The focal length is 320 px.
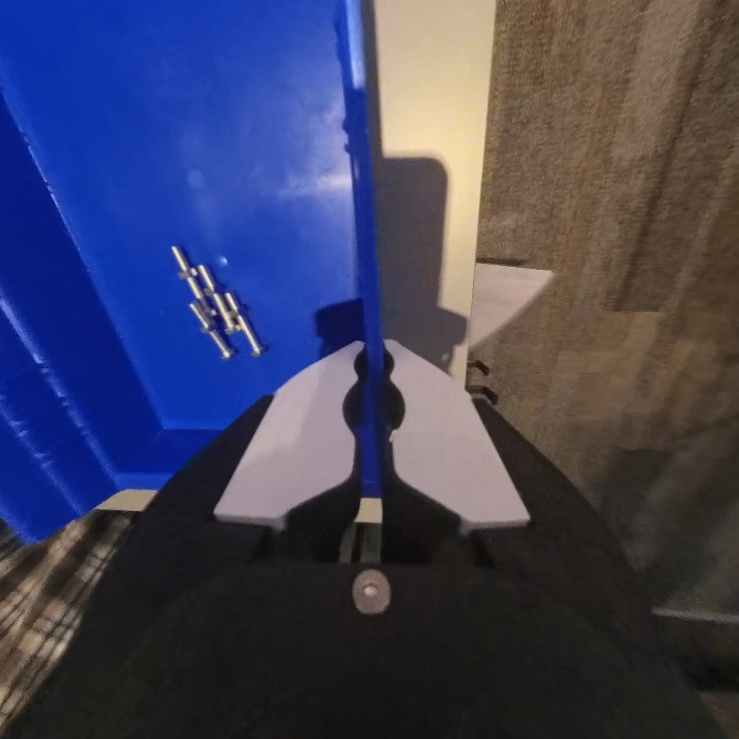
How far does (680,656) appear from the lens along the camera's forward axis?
1.649m

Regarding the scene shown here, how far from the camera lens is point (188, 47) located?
15.0 centimetres

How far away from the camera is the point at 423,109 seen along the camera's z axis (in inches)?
5.99

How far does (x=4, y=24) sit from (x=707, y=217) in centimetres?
116.9

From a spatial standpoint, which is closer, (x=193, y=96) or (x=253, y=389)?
(x=193, y=96)

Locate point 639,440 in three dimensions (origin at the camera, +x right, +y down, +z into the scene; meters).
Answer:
(0.921, 0.240, 1.083)

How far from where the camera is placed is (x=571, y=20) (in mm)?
630

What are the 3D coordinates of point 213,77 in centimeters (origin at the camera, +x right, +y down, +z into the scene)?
(-7.4, -13.9, 15.4)

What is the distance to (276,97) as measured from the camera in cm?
15.5

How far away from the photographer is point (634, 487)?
1.184 metres

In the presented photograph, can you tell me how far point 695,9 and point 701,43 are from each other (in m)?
0.060

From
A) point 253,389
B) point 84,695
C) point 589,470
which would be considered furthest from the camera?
point 589,470

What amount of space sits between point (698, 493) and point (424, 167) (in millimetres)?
1635

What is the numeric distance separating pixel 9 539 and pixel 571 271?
3.861 ft

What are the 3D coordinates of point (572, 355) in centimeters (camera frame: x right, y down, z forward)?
(61.6, -4.4, 96.8)

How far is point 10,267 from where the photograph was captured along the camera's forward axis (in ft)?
0.570

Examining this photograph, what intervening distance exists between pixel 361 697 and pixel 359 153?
0.108 meters

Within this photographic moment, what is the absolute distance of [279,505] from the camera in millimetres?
65

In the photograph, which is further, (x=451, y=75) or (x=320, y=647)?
(x=451, y=75)

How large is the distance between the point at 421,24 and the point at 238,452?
0.188 m

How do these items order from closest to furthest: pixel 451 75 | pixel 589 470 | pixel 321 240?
pixel 451 75 < pixel 321 240 < pixel 589 470

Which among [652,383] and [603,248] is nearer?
[603,248]

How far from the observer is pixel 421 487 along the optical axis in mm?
69
